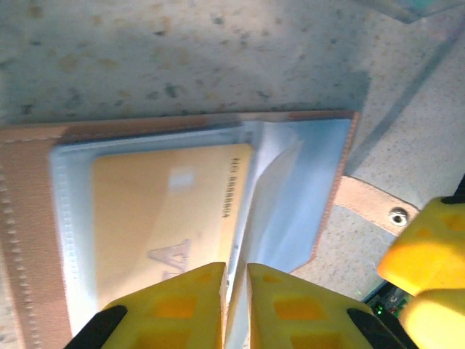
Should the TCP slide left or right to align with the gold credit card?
Left.

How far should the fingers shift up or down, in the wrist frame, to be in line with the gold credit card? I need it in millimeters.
Up: 18 millimetres.

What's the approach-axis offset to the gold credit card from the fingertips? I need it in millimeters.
About 16 millimetres.

